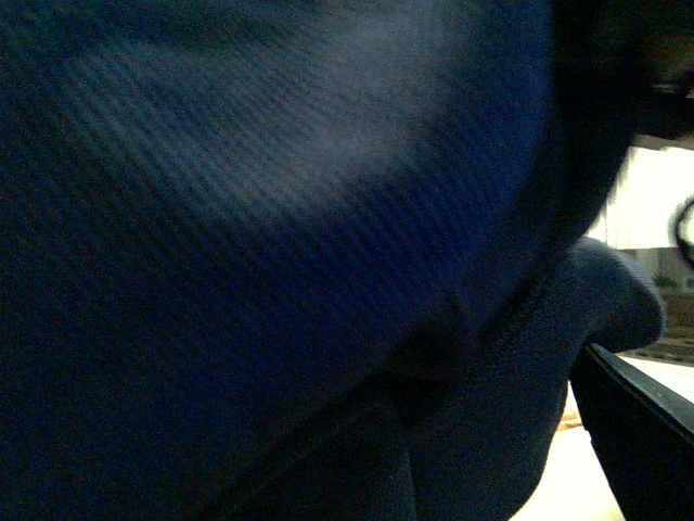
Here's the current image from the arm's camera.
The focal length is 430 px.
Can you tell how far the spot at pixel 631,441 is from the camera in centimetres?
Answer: 7.9 cm
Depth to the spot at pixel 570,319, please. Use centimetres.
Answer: 8.7 cm
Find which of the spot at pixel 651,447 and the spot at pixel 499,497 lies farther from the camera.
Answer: the spot at pixel 499,497
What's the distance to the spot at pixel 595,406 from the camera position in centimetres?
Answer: 8.8 cm
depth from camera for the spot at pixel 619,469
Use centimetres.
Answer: 8.2 cm
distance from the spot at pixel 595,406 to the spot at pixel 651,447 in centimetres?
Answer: 1.4 cm
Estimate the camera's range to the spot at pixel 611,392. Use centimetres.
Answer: 8.3 cm
